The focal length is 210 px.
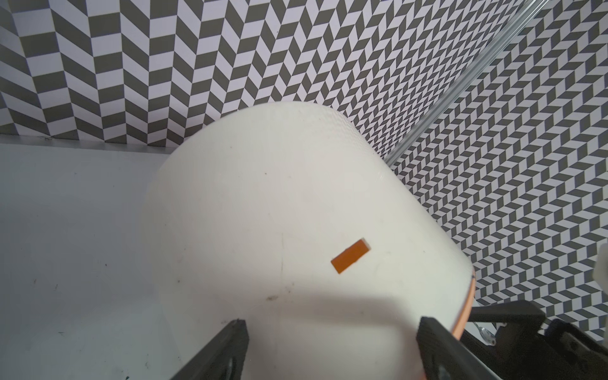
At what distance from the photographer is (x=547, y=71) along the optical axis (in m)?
0.537

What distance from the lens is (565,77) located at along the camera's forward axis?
1.695ft

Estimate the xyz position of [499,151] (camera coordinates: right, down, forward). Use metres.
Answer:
(0.535, -0.134, 0.622)

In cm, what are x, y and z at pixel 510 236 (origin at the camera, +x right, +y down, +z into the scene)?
(56.7, 9.9, 62.2)

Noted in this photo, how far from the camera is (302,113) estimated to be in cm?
14.2

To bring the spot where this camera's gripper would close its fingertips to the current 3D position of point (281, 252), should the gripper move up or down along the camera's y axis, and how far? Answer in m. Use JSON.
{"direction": "up", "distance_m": 0.026}

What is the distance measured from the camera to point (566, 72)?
515 mm

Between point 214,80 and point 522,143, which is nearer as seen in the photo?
point 214,80

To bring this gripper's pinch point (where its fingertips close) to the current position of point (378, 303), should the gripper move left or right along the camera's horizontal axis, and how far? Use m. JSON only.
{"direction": "right", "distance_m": 0.029}

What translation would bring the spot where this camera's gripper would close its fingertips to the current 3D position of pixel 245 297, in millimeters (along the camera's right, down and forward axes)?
(-35, -6, 8)

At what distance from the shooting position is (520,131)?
585 mm

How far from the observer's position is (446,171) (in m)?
0.727

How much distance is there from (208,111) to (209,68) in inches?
2.72

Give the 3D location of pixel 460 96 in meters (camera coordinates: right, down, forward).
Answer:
(0.455, -0.308, 0.676)

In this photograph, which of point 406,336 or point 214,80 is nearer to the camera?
point 406,336

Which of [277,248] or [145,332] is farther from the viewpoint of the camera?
[145,332]

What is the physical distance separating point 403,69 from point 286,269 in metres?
0.580

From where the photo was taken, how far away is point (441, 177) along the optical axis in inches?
29.16

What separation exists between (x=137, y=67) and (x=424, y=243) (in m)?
0.381

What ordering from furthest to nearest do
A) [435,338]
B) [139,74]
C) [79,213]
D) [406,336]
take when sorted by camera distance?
[139,74], [79,213], [406,336], [435,338]

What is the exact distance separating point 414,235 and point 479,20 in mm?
663

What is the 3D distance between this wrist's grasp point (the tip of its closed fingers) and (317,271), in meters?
0.019

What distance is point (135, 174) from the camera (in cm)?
30.6

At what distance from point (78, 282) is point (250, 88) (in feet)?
1.077

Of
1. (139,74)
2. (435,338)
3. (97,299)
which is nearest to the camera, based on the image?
(435,338)

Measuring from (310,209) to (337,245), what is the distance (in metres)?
0.023

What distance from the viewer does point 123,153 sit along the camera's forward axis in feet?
1.025
